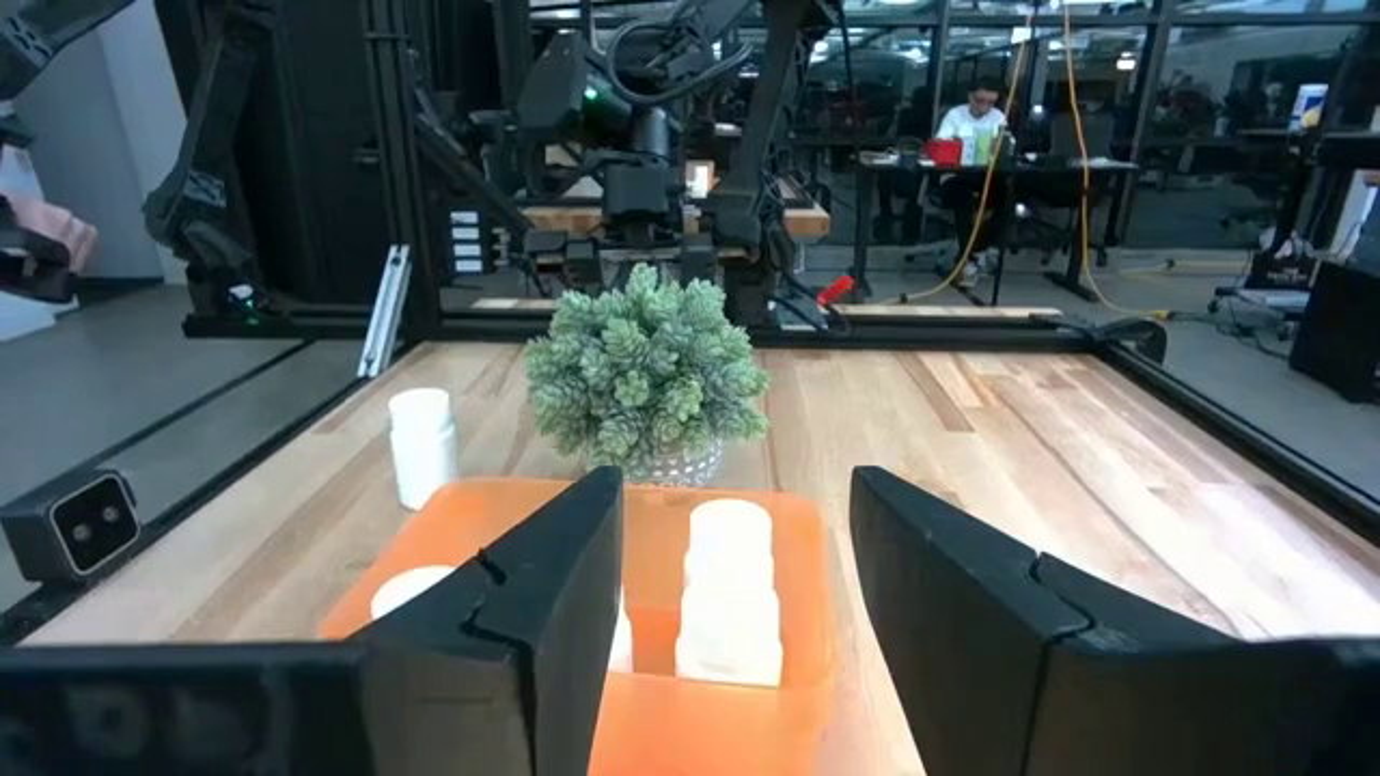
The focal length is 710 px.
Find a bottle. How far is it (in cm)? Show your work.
Location: (423, 440)
Opposite edges: (394, 452), (456, 444)
Size in the image = √((456 − 394)² + (452 − 444)²) = 63 px
Real size ≈ 3.7 cm
Distance = focal length × real size ÷ size in the image = 710 × 3.7 ÷ 63 = 41.7 cm
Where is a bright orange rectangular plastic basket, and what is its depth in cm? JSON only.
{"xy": [682, 725], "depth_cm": 23.4}
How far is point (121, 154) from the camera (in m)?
3.793
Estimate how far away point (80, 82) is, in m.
3.662
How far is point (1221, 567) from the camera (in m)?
0.394
